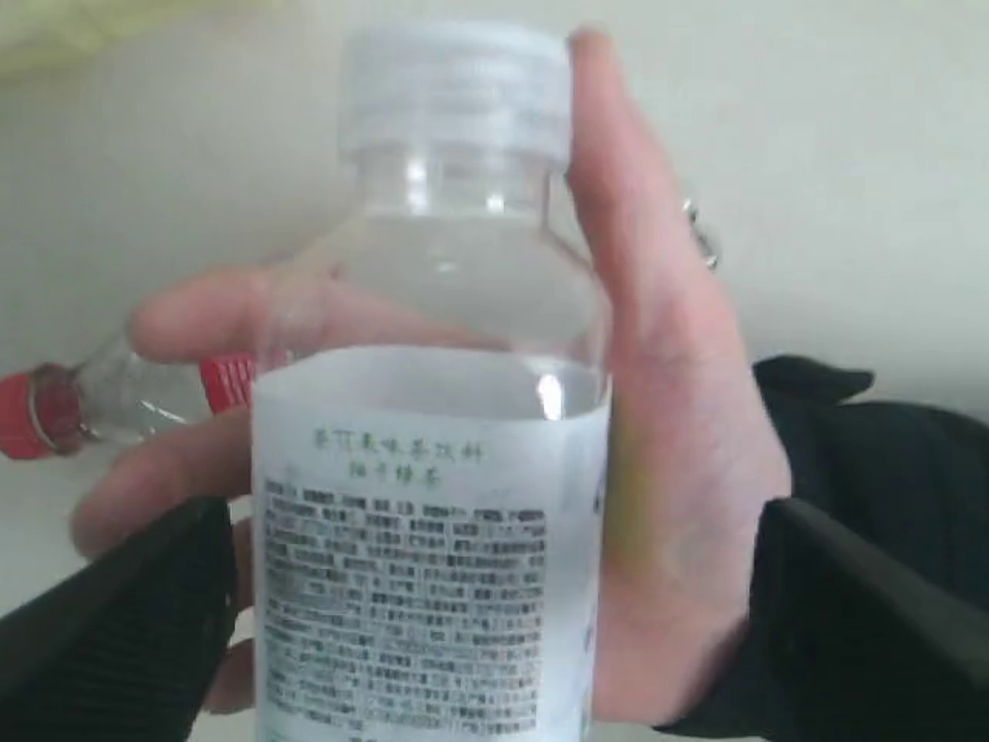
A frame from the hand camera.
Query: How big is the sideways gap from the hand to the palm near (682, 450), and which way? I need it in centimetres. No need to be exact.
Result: right 3 centimetres
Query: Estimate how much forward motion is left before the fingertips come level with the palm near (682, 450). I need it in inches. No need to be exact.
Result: approx. 1 inch
